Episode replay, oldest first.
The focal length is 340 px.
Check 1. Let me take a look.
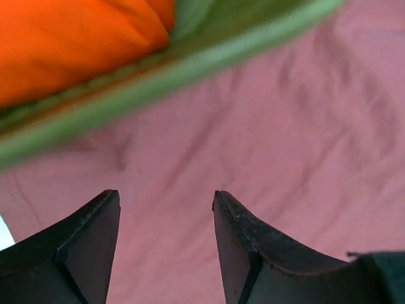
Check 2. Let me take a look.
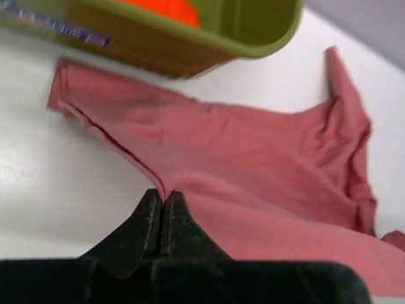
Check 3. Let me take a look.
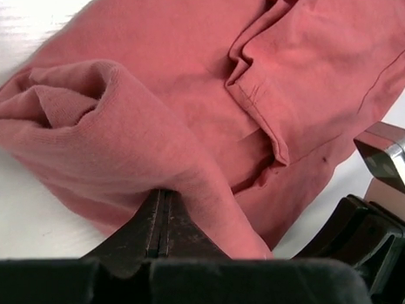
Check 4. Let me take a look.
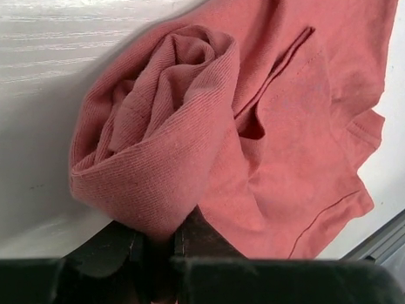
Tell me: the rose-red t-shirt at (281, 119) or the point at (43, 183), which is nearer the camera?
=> The point at (43, 183)
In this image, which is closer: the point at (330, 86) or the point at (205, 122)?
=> The point at (205, 122)
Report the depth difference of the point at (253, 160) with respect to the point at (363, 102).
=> -3.2 in
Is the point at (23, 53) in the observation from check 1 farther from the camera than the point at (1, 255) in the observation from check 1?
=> Yes
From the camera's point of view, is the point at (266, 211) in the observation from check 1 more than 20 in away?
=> No
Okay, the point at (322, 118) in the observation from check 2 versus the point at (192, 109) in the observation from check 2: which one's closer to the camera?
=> The point at (192, 109) in the observation from check 2
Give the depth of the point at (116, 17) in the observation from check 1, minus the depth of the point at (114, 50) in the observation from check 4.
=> 2.0 in
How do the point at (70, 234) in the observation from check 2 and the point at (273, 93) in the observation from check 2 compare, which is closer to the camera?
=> The point at (70, 234) in the observation from check 2
